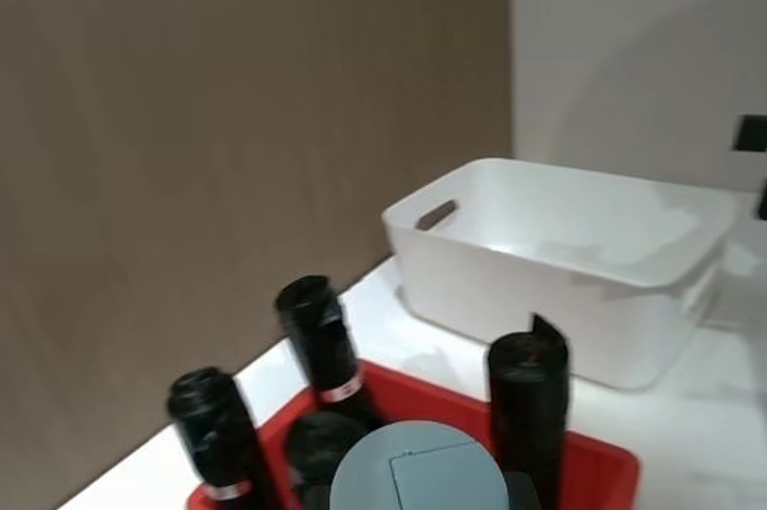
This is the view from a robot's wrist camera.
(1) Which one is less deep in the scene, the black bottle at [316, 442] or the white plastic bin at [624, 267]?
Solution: the black bottle
